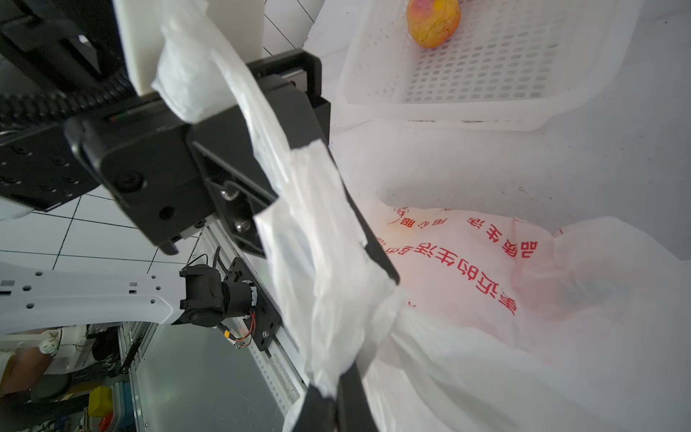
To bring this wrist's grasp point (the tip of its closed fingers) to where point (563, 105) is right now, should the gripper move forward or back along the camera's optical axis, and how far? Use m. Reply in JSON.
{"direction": "forward", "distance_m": 0.091}

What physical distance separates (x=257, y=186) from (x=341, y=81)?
0.309 meters

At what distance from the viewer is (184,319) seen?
37.6 centimetres

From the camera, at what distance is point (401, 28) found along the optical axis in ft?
1.233

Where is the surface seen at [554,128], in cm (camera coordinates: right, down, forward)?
(24.5, -9.1, 27.0)

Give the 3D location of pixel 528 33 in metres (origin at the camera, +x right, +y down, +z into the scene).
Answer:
(0.243, -0.214, 0.304)

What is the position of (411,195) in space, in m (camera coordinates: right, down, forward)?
(0.110, -0.028, 0.354)

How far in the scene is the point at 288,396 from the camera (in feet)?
1.314

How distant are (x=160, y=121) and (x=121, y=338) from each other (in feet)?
3.819

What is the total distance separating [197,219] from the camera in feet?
0.354

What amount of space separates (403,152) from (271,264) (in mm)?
346

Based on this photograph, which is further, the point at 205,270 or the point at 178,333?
the point at 178,333

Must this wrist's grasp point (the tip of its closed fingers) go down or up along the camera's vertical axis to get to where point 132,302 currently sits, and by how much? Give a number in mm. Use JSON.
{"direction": "down", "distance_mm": 55}

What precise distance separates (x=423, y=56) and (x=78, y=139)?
1.441 feet

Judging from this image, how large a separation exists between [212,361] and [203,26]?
63.9 cm

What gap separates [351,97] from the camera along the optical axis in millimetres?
337

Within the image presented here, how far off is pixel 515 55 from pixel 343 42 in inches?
13.40

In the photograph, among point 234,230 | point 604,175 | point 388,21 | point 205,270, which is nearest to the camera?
point 234,230

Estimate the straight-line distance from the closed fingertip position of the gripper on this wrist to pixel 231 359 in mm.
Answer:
520

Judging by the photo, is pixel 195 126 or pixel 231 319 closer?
pixel 195 126

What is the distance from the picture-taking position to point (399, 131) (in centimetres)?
38.9

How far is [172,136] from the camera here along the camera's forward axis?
3.17 inches

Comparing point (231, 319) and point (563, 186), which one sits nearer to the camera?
point (563, 186)

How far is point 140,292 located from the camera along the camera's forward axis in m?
0.325

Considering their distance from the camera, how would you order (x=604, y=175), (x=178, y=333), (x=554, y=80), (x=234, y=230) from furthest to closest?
(x=178, y=333) > (x=554, y=80) > (x=604, y=175) > (x=234, y=230)

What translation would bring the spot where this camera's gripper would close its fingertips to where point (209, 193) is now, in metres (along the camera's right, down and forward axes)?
(-0.055, -0.059, 0.008)

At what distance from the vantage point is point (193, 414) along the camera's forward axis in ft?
1.771
